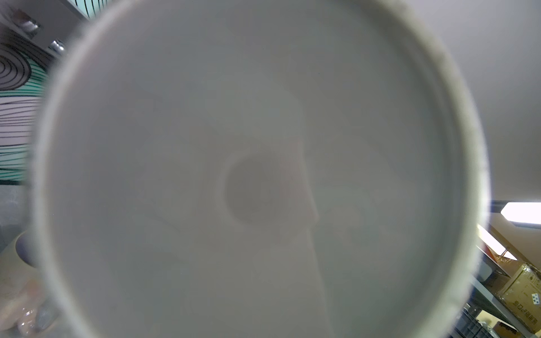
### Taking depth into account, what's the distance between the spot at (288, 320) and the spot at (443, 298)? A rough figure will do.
about 2 inches

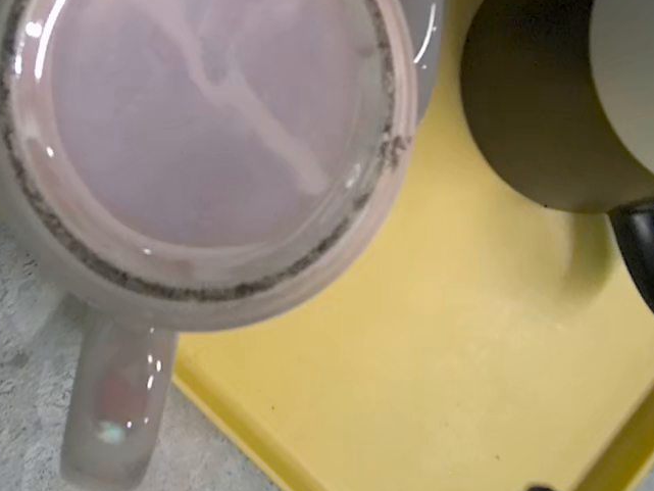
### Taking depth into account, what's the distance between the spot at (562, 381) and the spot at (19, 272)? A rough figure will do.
about 8 inches

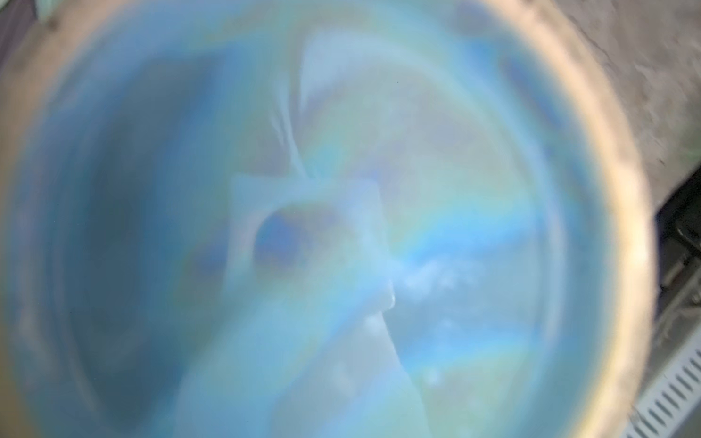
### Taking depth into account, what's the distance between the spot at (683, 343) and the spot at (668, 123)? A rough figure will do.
about 9 inches

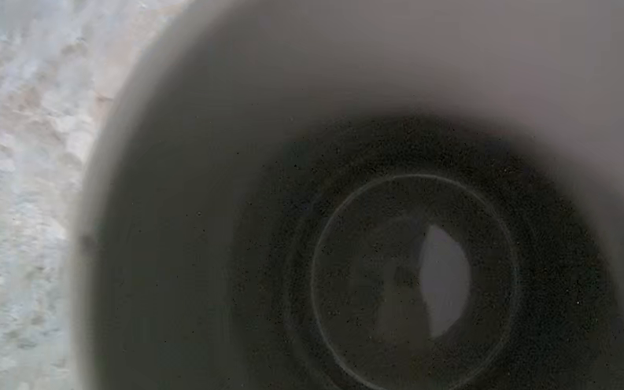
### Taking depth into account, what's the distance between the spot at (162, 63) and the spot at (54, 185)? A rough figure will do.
about 12 inches

